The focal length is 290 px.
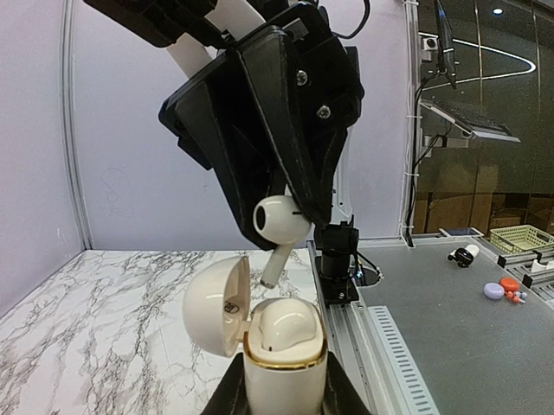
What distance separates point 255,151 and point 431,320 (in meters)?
0.487

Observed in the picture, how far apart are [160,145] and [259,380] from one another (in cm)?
80.5

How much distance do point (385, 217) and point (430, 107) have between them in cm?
33.6

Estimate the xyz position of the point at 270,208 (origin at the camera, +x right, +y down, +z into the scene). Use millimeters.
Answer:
(-4, -1, 95)

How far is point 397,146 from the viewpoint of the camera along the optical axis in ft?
2.470

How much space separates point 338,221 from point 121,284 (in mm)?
512

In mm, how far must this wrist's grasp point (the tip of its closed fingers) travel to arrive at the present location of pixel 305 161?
70

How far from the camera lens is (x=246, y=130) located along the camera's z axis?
0.134m

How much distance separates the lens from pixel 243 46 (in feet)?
0.367

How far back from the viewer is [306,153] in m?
0.096

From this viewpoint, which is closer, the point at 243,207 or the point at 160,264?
the point at 243,207

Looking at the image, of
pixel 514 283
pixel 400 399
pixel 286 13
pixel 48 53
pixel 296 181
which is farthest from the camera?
pixel 48 53

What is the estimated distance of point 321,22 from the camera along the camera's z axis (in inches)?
4.79

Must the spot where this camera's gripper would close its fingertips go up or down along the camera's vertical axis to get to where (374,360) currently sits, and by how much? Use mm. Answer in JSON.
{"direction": "down", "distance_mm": 168}

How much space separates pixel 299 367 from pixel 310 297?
1.690 ft

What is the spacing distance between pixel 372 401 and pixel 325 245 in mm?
318

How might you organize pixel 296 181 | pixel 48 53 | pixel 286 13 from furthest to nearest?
pixel 48 53
pixel 286 13
pixel 296 181

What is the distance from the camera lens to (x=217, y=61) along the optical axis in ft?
0.393

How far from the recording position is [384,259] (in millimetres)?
703

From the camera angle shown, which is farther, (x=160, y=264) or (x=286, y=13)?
(x=160, y=264)

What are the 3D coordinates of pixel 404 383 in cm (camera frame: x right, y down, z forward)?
(17.0, 23.7, 33.5)

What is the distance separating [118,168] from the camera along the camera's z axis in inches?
30.52

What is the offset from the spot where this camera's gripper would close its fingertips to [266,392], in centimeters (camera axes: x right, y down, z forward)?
(-0.5, -0.9, -3.0)

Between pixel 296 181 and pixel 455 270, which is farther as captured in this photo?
pixel 455 270

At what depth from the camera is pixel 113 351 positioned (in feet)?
1.292

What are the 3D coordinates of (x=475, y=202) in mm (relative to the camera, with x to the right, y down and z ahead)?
(1987, -108, 2556)

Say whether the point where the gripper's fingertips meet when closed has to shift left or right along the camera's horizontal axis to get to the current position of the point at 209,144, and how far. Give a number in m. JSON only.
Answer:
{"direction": "left", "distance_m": 0.029}
